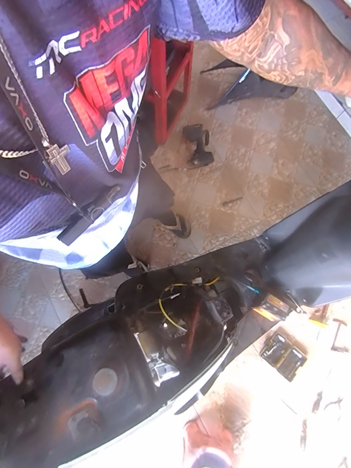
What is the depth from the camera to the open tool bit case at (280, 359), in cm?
127.7
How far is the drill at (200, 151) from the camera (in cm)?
149.5
